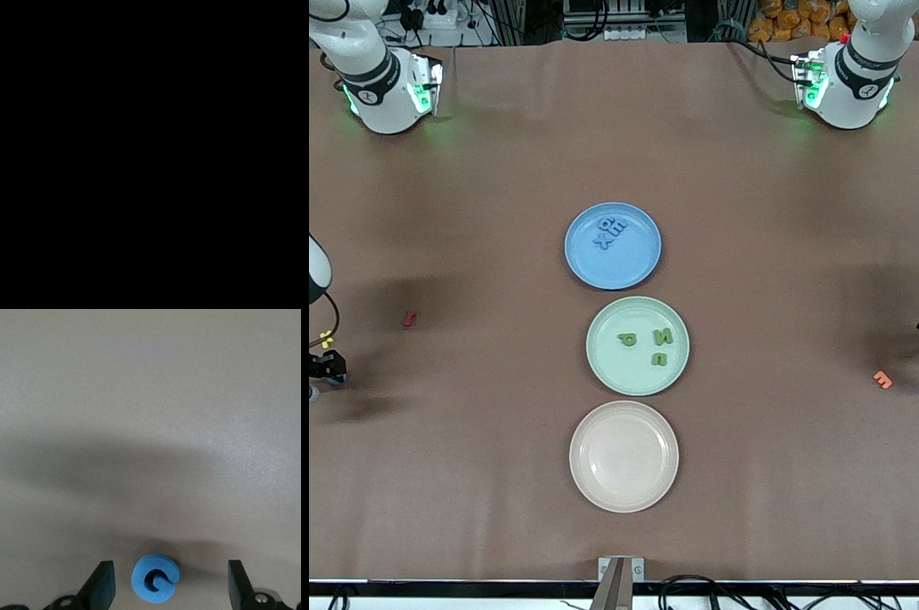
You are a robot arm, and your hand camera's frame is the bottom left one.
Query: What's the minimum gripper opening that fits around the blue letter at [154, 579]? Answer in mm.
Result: 30 mm
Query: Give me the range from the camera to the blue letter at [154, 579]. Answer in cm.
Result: 17.7 cm
